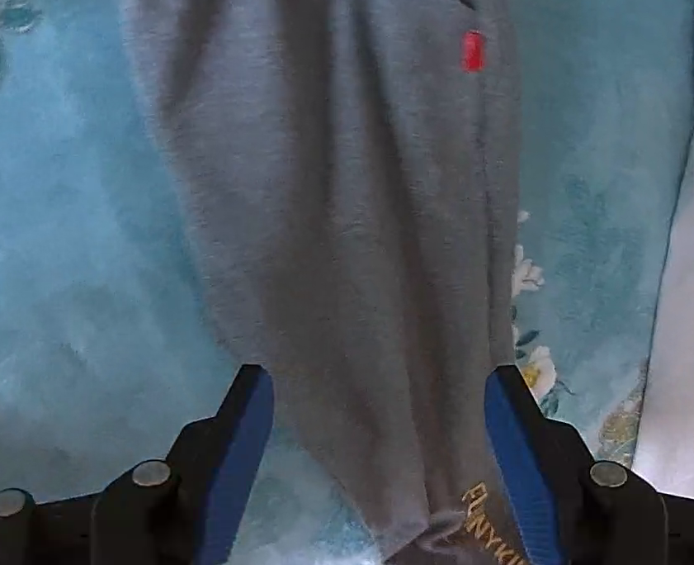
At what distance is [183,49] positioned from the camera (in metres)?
0.216

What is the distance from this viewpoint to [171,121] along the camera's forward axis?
0.759 ft

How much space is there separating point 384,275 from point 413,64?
12.1cm

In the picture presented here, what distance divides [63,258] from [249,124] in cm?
12.4

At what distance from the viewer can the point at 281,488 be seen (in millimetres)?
371

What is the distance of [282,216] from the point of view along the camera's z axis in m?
0.266

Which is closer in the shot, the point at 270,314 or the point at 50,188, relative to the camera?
the point at 50,188

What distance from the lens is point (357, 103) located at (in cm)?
25.6

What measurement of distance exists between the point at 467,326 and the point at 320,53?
196 mm

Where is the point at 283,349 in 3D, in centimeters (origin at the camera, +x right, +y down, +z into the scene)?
(-3.8, 4.0, 29.8)

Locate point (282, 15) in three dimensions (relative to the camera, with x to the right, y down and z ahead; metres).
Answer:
(-0.033, -0.130, 0.222)

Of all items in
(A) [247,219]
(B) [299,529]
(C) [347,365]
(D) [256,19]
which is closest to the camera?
(D) [256,19]

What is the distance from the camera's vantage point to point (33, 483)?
0.292 meters

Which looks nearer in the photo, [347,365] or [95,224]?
[95,224]

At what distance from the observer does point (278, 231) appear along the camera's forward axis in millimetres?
268

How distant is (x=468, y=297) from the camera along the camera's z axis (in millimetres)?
319

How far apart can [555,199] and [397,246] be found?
15.3cm

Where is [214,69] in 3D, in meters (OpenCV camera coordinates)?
(-0.066, -0.103, 0.226)

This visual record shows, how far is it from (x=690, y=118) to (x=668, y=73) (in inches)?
2.40

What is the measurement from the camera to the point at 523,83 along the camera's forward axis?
0.307 meters

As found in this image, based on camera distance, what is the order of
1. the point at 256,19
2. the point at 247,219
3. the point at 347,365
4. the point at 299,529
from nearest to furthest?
the point at 256,19 < the point at 247,219 < the point at 347,365 < the point at 299,529

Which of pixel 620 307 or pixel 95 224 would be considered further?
pixel 620 307

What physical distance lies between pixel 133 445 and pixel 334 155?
0.225 meters
